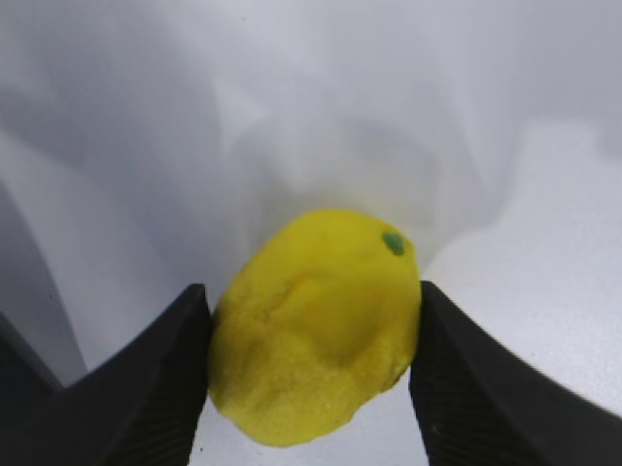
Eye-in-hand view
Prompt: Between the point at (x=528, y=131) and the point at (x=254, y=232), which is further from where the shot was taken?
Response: point at (x=254, y=232)

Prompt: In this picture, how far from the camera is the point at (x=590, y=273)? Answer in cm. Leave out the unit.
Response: 11.7

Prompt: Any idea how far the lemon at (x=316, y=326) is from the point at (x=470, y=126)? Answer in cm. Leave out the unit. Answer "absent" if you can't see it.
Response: 5.9

